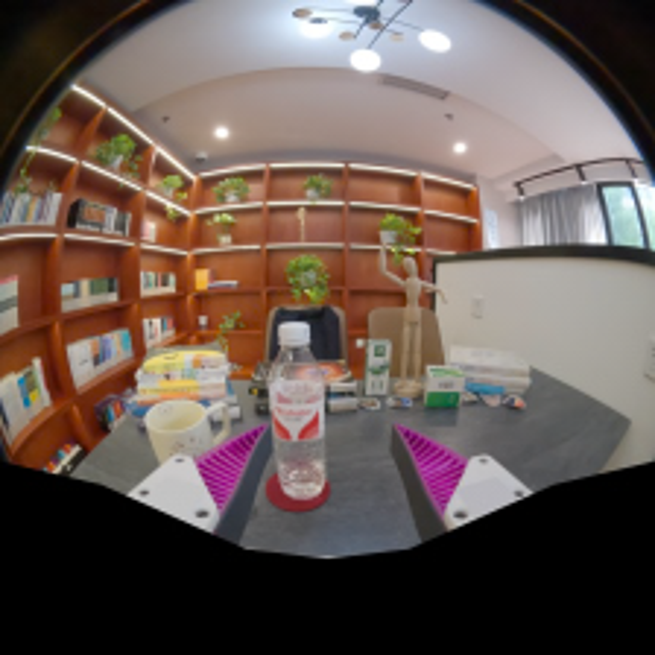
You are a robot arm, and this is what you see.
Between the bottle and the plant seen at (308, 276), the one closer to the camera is the bottle.
